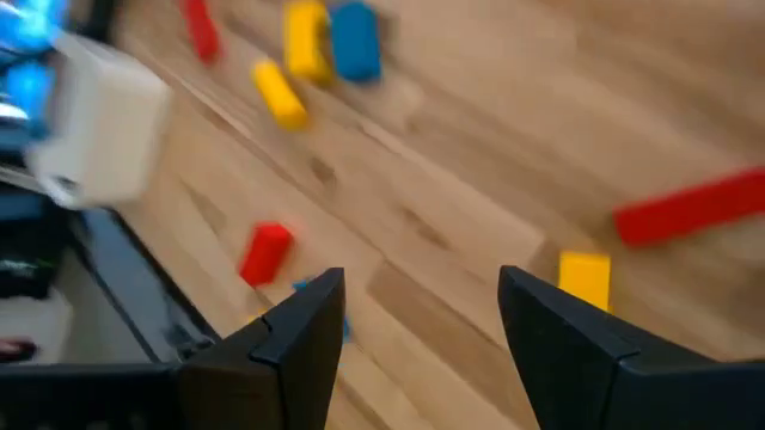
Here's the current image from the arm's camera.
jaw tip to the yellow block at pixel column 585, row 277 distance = 18.3 cm
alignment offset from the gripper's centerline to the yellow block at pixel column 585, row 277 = right 11.6 cm, down 6.9 cm
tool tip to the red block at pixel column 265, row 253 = 30.3 cm
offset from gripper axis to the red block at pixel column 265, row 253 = left 13.2 cm, down 11.3 cm
